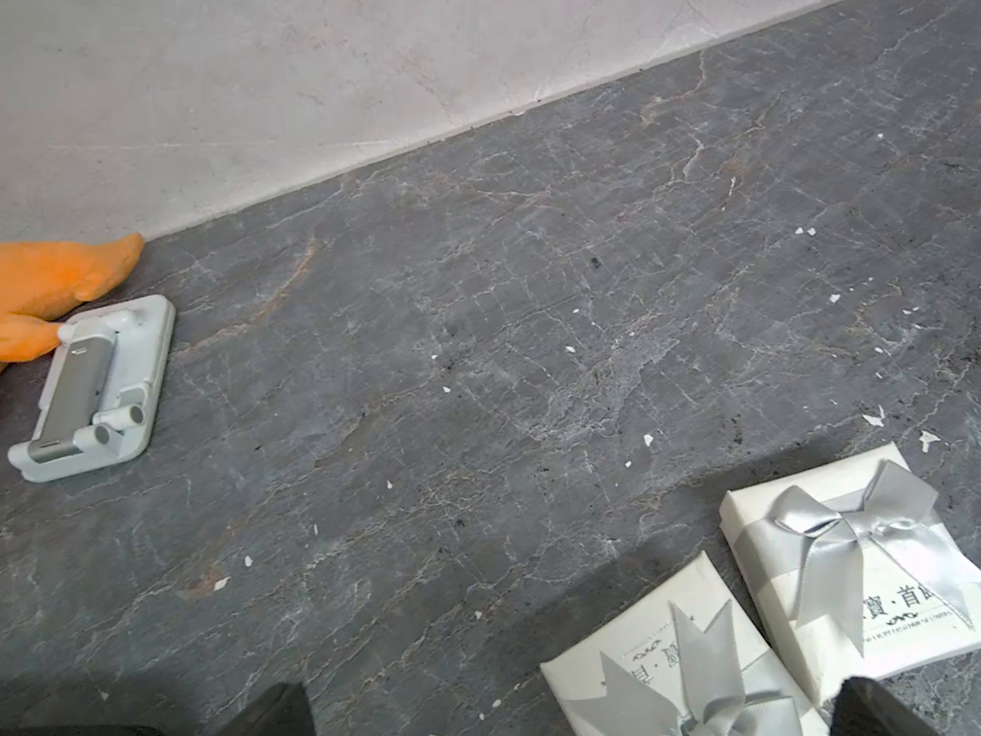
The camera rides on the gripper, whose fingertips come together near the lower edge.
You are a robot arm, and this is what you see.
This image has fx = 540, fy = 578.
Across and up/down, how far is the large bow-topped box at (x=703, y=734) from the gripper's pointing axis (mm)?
Shift 42 mm right and 76 mm down.

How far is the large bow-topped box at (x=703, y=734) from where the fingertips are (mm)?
99 mm in a straight line.

